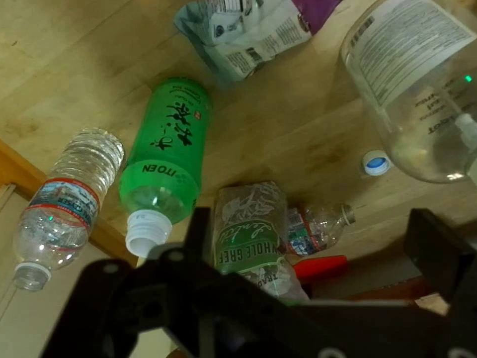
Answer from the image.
Does the green bottle at (167, 144) have a width larger than 3 cm?
Yes.
How far is the lentil bag from me, looking through this camera?
39.2 cm.
Order the green bottle at (167, 144) and the pump bottle at (450, 94) by distance to the camera: which is closest?
The pump bottle.
dist the lentil bag at (250, 238) to the green bottle at (167, 144)?
15.4 cm.
